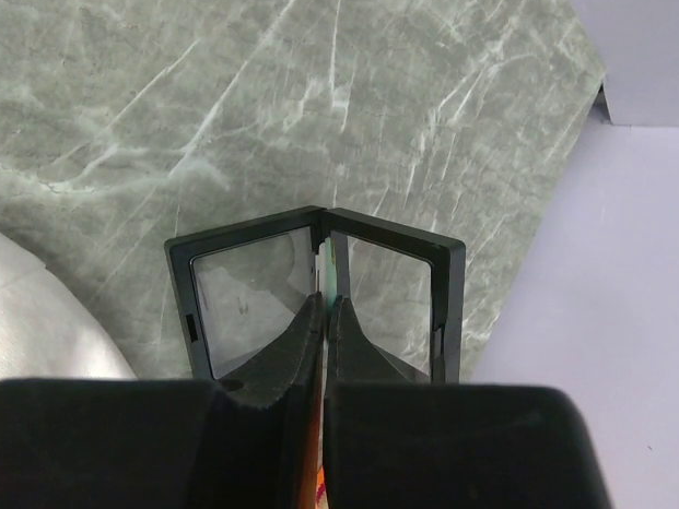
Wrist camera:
In this picture, how far from the camera is the table at (205, 103)?
Answer:
15.8 cm.
The small black case at (385, 294) or the spot at pixel (77, 12): which one is farther away from the camera?
Answer:
The small black case at (385, 294).
Find the distance between the spot at pixel (180, 32) and the camera.
Answer:
14.7 cm.
